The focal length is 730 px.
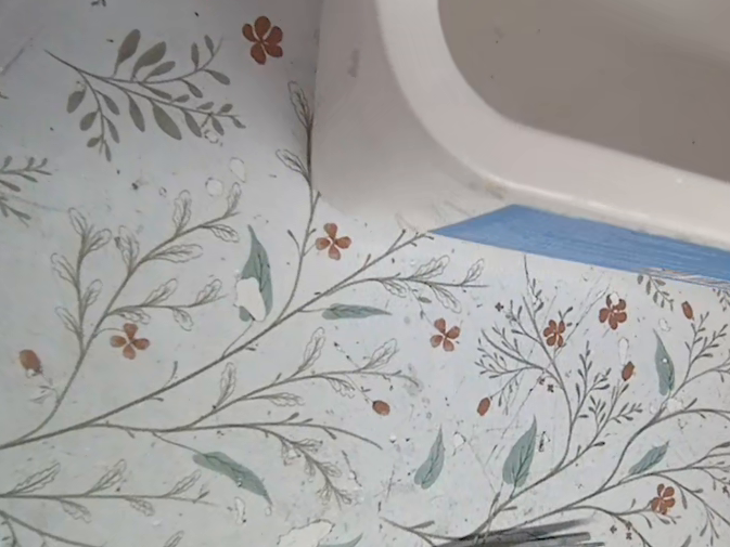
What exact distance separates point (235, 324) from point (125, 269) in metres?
0.04

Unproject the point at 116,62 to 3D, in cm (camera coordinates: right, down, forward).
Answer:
(-8.9, -7.1, 30.0)

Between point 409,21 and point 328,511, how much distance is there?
0.21 m

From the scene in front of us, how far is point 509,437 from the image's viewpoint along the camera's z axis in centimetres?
33.0

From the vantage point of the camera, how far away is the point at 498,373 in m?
0.33

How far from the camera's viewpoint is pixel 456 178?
0.15m

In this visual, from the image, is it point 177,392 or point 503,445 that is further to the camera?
point 503,445

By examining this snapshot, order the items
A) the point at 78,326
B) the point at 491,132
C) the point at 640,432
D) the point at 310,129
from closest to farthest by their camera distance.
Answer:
the point at 491,132 → the point at 78,326 → the point at 310,129 → the point at 640,432

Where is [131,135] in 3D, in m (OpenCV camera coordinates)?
(-0.084, -0.046, 0.299)

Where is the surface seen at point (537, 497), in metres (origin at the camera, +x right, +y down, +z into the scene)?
(0.082, 0.101, 0.331)

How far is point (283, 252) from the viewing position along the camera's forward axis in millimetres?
310

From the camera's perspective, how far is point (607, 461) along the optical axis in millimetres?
344

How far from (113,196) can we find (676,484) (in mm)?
292

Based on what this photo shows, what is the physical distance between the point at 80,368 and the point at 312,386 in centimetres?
8.5

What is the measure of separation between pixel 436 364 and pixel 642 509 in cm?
13.5

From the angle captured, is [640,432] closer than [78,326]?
No

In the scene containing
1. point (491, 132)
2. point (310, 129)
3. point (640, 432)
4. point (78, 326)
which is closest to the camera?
point (491, 132)

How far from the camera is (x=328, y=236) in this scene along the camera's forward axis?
0.32 metres

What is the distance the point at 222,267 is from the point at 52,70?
86mm

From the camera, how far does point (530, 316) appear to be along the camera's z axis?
0.34 metres

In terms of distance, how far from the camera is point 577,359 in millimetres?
345

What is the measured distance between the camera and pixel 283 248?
1.016ft
